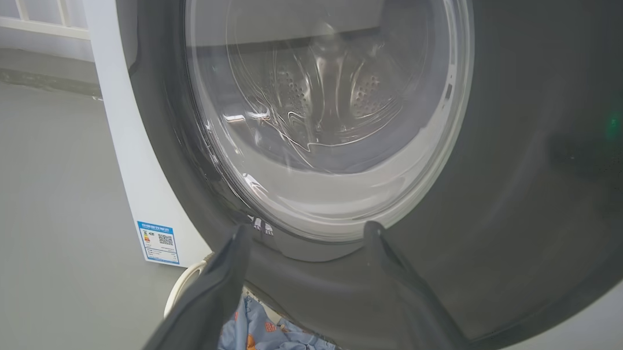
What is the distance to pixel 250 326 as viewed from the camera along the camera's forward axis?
1.480 ft

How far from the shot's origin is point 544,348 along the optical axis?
58.8 centimetres

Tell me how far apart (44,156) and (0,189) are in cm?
16.8

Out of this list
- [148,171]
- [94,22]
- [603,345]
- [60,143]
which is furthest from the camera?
[60,143]

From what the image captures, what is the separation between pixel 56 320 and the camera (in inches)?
18.63

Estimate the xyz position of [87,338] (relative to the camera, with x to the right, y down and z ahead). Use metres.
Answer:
(-0.374, 0.272, 0.461)

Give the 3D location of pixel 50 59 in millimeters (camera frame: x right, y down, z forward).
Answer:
(-1151, -513, 1238)

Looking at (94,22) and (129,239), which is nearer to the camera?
(94,22)

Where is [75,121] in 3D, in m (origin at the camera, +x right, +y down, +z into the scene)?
(-0.843, -0.191, 1.014)

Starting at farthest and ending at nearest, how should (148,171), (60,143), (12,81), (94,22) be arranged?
(12,81) → (60,143) → (148,171) → (94,22)

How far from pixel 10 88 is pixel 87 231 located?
3.342 ft

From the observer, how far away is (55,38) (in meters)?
1.181

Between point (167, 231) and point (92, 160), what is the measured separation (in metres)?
0.520

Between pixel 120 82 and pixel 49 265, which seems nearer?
pixel 120 82

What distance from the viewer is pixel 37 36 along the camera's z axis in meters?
1.179

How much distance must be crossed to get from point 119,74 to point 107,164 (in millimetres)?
597

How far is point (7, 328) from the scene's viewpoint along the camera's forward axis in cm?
44.5

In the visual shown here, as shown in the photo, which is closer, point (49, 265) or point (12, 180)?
point (49, 265)

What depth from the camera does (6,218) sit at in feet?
2.051

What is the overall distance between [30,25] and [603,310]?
2.149 m

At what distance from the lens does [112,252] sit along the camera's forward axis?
1.987ft

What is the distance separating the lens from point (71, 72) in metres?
1.159

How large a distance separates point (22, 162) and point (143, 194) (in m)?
0.619
